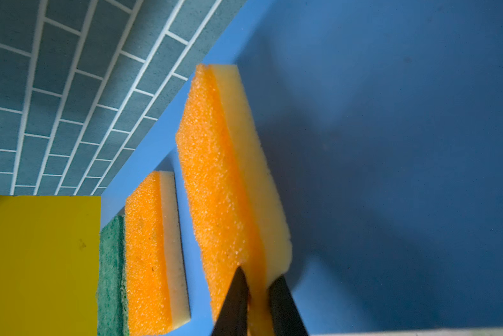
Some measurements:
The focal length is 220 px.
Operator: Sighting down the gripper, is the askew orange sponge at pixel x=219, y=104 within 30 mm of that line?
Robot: No
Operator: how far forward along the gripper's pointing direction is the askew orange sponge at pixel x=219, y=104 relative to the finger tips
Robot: Roughly 41 mm
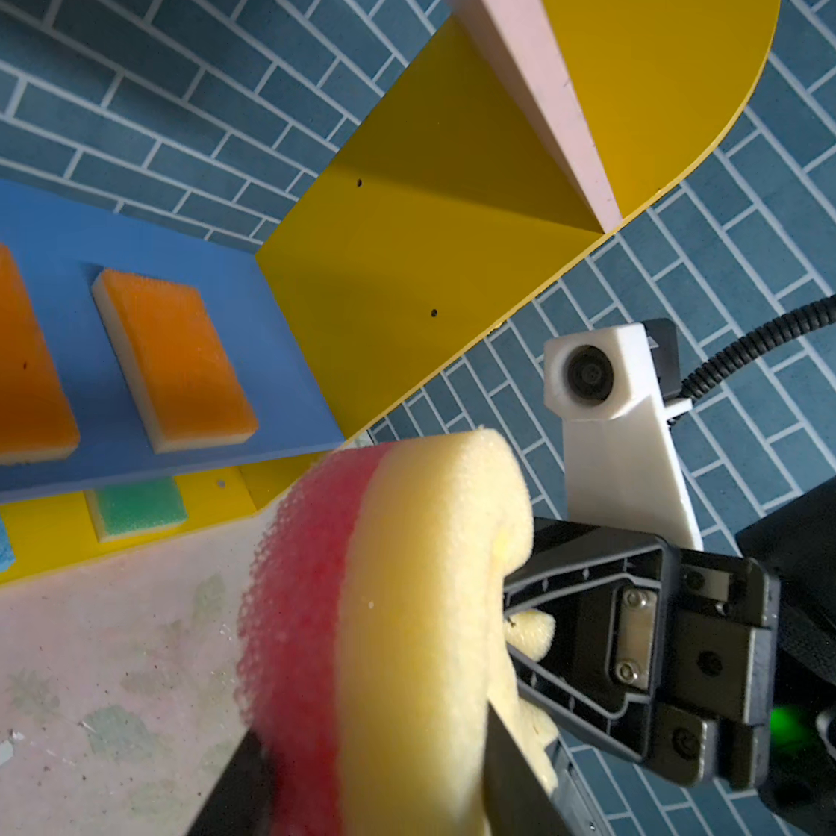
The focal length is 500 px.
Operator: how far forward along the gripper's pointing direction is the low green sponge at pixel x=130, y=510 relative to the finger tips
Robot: Roughly 269 mm
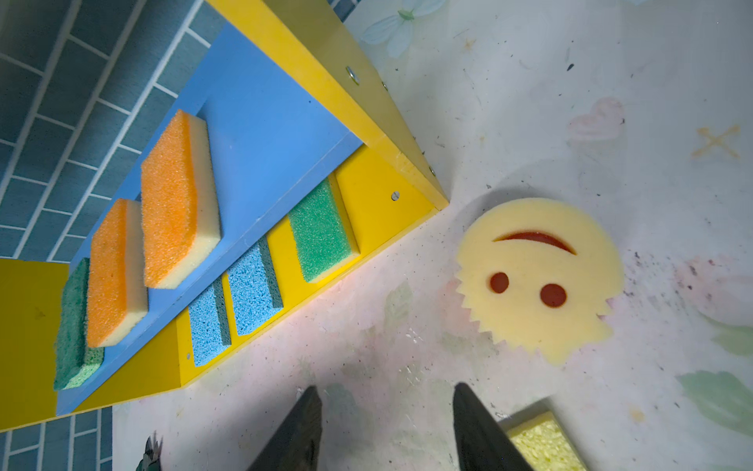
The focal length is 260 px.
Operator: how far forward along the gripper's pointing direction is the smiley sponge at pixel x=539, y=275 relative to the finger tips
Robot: Roughly 90 mm
